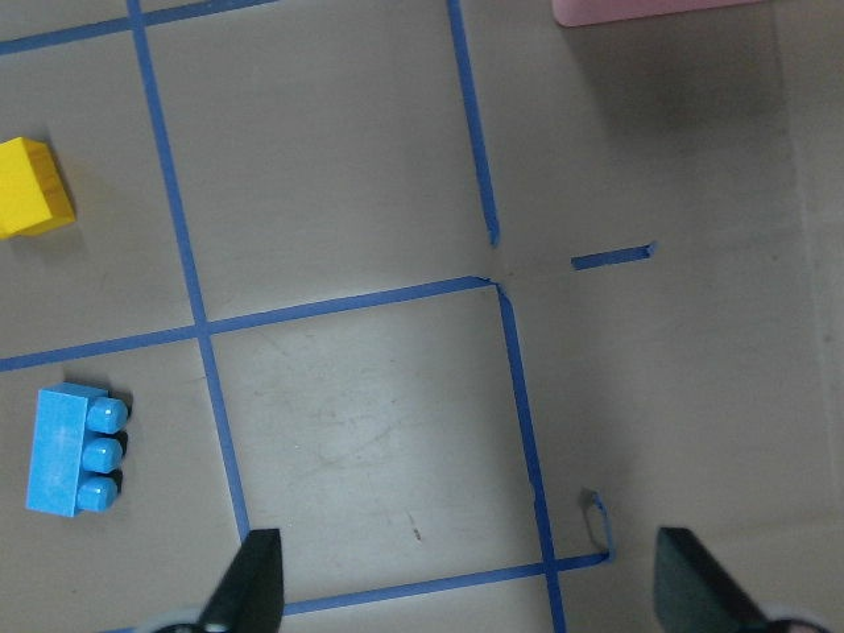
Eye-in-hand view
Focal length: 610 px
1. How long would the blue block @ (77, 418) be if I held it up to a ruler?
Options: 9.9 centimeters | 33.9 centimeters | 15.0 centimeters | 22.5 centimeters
9.9 centimeters
